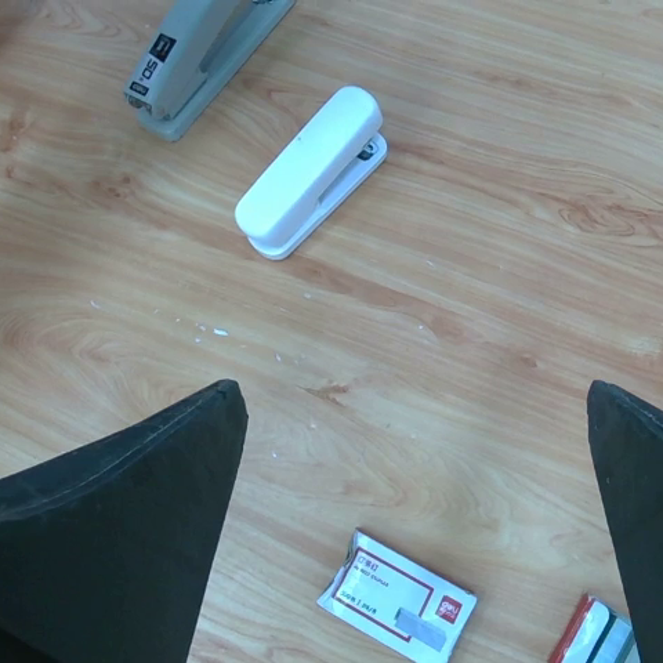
> Edge to edge, how wide is the stapler @ column 334, row 152?
approx. 47 mm
> How long is the stapler @ column 334, row 152, measured along its longest visible side?
approx. 102 mm
